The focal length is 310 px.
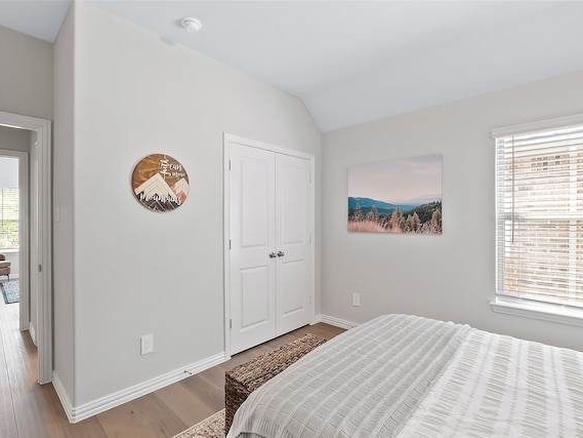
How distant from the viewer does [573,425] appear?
1029 mm

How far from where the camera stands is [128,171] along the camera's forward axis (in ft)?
7.09

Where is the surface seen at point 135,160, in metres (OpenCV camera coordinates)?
(-1.13, -0.42, 2.19)

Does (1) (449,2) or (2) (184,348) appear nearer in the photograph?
(1) (449,2)

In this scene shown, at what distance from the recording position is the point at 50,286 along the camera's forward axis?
236 cm

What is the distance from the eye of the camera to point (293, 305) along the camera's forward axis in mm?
3524

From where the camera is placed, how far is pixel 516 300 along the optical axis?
2612 mm

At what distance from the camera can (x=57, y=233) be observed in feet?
7.31

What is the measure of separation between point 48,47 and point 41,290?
6.26 feet

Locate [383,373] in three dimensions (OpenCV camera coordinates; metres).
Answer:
(0.39, 0.65, 1.31)

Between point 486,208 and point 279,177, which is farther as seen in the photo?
point 279,177

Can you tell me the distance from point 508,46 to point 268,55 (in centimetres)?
184

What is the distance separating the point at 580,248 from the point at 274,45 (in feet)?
9.16

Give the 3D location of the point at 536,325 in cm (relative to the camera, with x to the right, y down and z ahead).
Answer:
(191, 83, 248)

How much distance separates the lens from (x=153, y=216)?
2.29 metres

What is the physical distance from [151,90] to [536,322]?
346 centimetres

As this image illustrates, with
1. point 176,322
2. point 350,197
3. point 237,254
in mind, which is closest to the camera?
point 176,322

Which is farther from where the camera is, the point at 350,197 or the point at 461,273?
the point at 350,197

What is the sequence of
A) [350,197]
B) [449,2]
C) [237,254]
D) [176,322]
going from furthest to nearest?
1. [350,197]
2. [237,254]
3. [176,322]
4. [449,2]

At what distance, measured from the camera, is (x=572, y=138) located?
237 cm

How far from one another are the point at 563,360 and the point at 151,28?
3186mm

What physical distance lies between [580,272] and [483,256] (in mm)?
607

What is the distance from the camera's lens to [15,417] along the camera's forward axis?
6.23 feet
